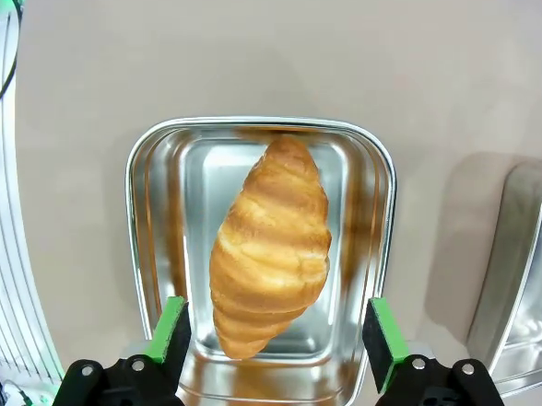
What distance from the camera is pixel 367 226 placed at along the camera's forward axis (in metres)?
0.176

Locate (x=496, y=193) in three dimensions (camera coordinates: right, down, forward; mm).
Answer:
(160, -8, 199)

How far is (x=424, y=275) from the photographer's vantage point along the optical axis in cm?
21.6

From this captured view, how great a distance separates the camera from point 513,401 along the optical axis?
253mm

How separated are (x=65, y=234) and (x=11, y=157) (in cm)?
24.7

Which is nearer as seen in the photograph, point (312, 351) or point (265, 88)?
point (265, 88)

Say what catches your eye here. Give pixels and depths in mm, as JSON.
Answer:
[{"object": "steel container", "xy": [156, 198], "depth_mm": 176}]

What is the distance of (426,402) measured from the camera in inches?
3.23

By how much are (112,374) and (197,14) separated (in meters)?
0.195

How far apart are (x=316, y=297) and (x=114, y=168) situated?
6.06 inches

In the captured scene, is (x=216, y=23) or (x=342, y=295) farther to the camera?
(x=342, y=295)

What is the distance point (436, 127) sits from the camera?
191 millimetres

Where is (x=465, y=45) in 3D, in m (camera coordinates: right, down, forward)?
(0.127, -0.105, 0.176)

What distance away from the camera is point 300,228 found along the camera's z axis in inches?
6.76

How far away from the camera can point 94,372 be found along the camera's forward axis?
81 mm

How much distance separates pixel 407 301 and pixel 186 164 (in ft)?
0.591

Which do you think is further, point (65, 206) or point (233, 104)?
point (65, 206)

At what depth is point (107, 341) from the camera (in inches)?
9.54
